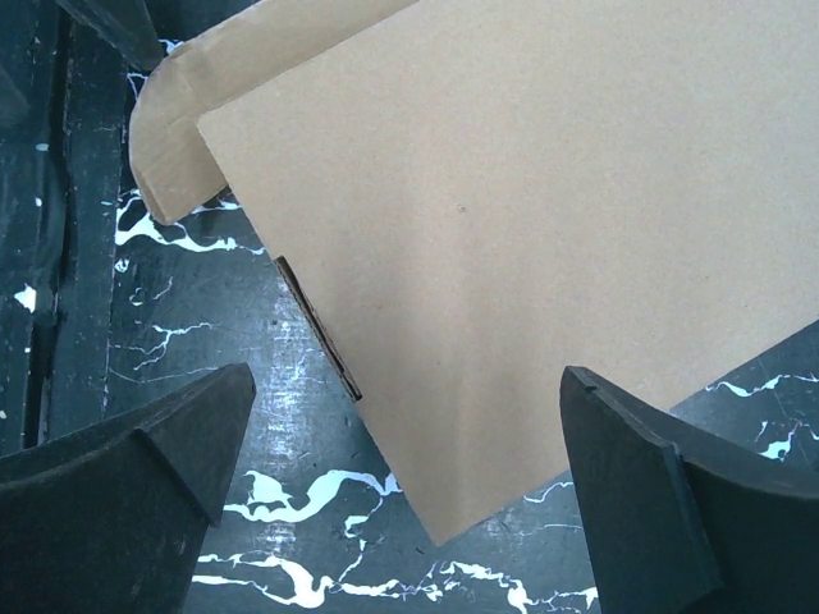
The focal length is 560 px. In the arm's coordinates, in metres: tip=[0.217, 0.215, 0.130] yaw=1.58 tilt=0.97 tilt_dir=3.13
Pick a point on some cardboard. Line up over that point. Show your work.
Cardboard: at (280, 31)
Spot straight below the gripper: (403, 374)
Offset right in the image ≈ -0.049 m
Offset up in the image ≈ 0.138 m
Image right, in the arm's axes = (cos(yaw), sin(yaw)) = (cos(1.58), sin(1.58)) = (-0.009, 1.000)
Image up, in the arm's axes = (-sin(yaw), cos(yaw)) = (-1.000, -0.009)
Move = offset right × image right + offset up × image up = -0.049 × (-0.009, 1.000) + 0.138 × (-1.000, -0.009) = (-0.138, -0.050) m
Goal = tip + move = (0.217, 0.215) + (-0.138, -0.050) = (0.079, 0.165) m
Distance to move = √((-0.138)² + (-0.050)²) = 0.147 m
Lined up already (within 0.02 m)? 0.147 ≥ 0.02, so no
